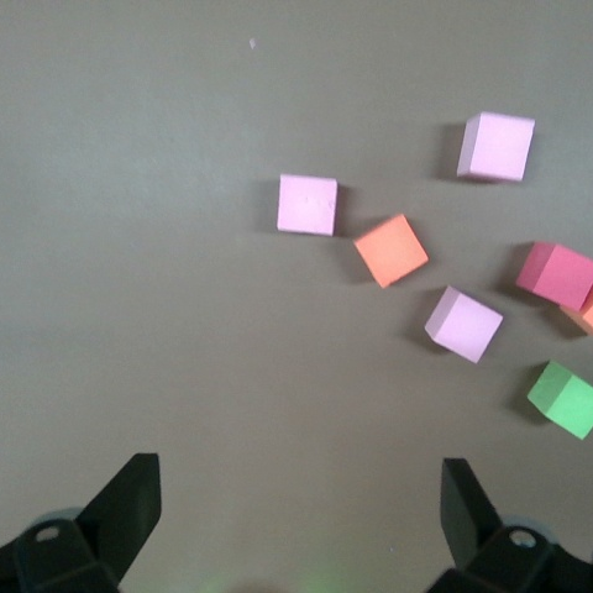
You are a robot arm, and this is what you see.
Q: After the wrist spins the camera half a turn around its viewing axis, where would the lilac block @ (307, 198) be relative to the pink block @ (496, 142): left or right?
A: Right
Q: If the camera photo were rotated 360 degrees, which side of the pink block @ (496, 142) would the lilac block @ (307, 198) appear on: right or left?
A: Left
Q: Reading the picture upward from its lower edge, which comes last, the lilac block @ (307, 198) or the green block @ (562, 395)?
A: The lilac block
